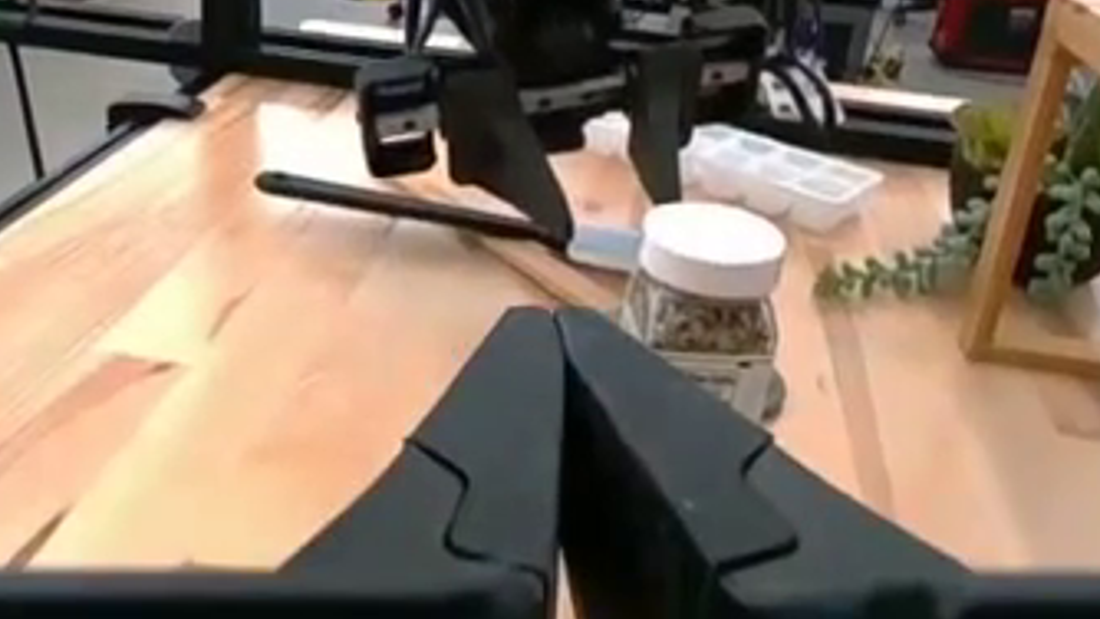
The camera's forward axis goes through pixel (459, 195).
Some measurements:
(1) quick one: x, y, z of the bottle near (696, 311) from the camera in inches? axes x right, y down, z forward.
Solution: (2.8, 1.4, 12.5)
